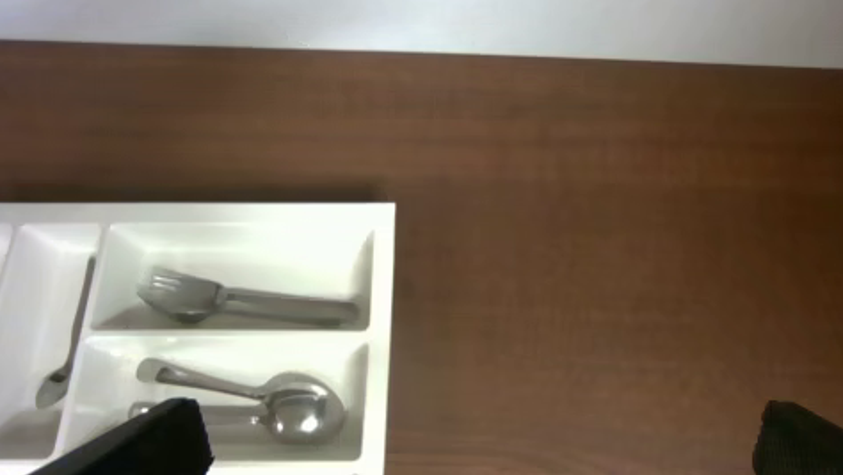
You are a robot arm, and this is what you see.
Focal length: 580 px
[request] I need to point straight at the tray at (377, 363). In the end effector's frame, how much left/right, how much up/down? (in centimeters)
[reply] 8.1 cm to the left, 23.4 cm down
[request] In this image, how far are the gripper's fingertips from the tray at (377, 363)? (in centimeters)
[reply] about 39.4 cm
